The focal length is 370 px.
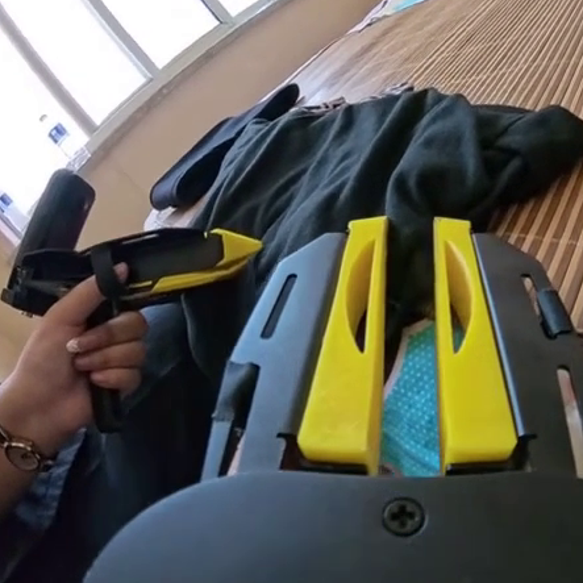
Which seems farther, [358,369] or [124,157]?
[124,157]

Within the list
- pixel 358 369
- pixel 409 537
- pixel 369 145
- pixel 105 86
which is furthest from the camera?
pixel 105 86

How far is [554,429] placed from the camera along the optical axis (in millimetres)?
55

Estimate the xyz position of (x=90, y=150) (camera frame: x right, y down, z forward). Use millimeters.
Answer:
(-977, -599, 1574)

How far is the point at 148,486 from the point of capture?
426 millimetres

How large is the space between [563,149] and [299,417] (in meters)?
0.228

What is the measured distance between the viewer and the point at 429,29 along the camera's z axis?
611mm

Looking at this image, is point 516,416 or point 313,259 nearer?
point 516,416

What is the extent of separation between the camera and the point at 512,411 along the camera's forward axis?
6.1cm

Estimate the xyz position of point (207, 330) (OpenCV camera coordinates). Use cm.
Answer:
(-8.3, 3.9, 37.0)

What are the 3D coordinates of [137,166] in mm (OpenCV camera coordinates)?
(-773, -565, 1703)

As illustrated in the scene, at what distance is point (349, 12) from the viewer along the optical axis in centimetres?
183.9

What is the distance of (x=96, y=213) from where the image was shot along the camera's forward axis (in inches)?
65.66

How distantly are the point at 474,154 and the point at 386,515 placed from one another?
0.745 ft

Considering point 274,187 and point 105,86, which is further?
point 105,86

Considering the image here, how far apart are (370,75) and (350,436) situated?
0.737m

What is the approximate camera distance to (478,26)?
0.454 m

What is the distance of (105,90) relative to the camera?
1.658 metres

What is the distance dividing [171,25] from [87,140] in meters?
0.781

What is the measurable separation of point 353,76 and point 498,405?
2.700 ft

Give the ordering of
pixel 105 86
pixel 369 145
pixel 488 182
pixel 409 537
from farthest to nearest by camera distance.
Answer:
pixel 105 86, pixel 369 145, pixel 488 182, pixel 409 537

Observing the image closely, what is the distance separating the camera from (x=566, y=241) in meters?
0.165

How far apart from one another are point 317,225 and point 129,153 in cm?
172.5
